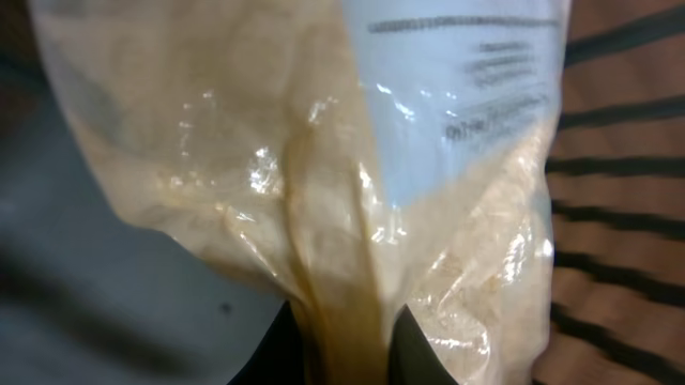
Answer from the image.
Question: is the camera less than 0.2 meters away from the spot at 664,77
[A] Yes [B] No
Answer: A

Question: Tell me the depth offset from the spot at 621,74 to the spot at 624,183.
[A] 0.015 meters [B] 0.031 meters
Answer: B

Question: Depth reading at the spot at 593,368?
[A] 0.079 meters [B] 0.148 meters
Answer: B

Question: What depth does the camera see the spot at 604,137 at?
[A] 0.279 meters [B] 0.162 meters
Answer: B

Question: Relative to the spot at 380,368, how far back does the spot at 85,354 sit?
[A] 0.212 meters [B] 0.040 meters [C] 0.121 meters [D] 0.069 meters
Answer: D

Question: Give me the direct distance from the spot at 85,354 to the spot at 604,137.
[A] 0.251 meters [B] 0.158 meters
Answer: A

